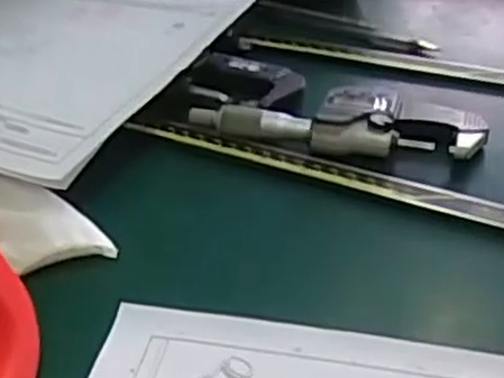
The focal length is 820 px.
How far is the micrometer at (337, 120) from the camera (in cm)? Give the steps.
Edges: (187, 118), (486, 125)
Actual span ≈ 17.1 cm
Span in pixels = √((486 − 187)² + (125 − 118)²) = 299 px
Distance from the camera = focal length × actual span ÷ span in pixels = 820 × 17.1 ÷ 299 = 46.9 cm
